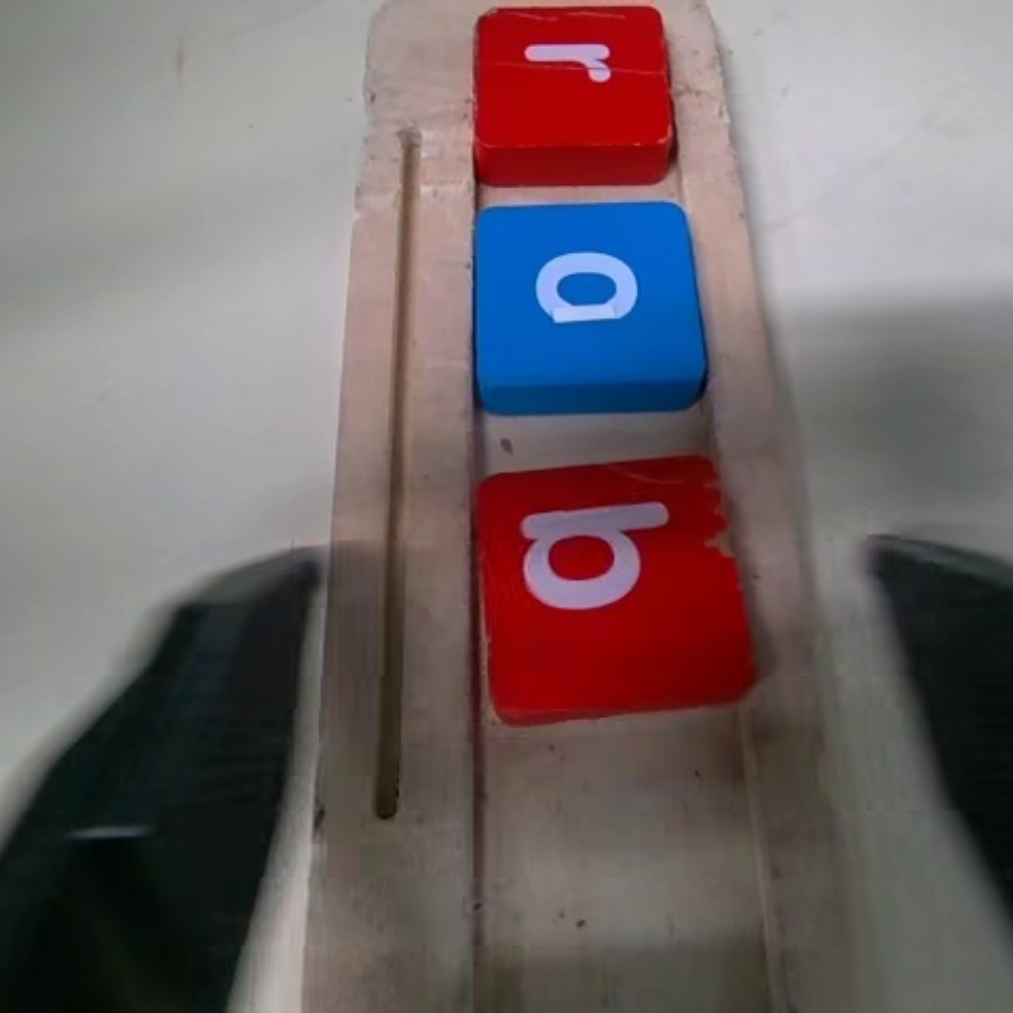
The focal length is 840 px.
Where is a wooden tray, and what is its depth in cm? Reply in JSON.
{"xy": [625, 864], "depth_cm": 9.6}
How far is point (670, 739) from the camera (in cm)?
10.1
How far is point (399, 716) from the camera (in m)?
0.103
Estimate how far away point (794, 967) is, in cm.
9.2
